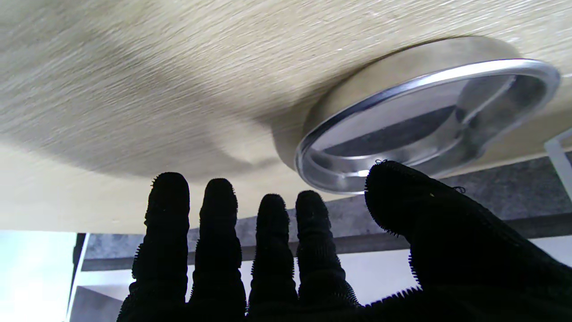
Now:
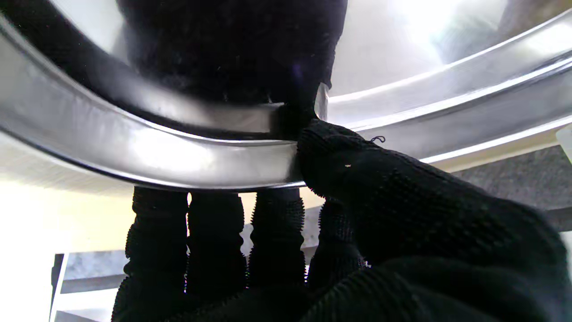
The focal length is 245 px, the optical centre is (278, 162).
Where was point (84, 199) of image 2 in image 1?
[118, 182]
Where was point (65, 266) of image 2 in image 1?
[86, 246]
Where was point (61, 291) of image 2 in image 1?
[82, 269]
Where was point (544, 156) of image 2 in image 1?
[538, 165]
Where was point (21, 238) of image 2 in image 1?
[57, 215]
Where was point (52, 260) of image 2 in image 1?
[74, 240]
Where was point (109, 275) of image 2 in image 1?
[125, 257]
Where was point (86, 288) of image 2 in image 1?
[104, 267]
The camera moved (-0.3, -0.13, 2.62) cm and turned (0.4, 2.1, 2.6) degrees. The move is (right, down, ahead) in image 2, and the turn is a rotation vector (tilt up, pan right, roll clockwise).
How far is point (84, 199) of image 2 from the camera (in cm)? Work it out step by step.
In image 1: (118, 182)
Lens distortion: small
With the camera's turn undone = (118, 182) rotated by (-0.4, -2.1, -2.6) degrees = (106, 192)
Shift in x = 106 − 84 = 22 px
Pixels from centre = 106 − 278 = -172 px
Depth = (focal length × move right − pixels from centre × move ahead) ÷ shift = (245 × (-0.3) − (-172) × 2.62) ÷ 22 = (-73.5 − (-450.64)) ÷ 22 = 377.14 ÷ 22 = 17.1 cm
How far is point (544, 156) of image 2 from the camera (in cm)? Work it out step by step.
In image 1: (538, 165)
Lens distortion: too large to triangulate
Depth ≈ 28.4 cm
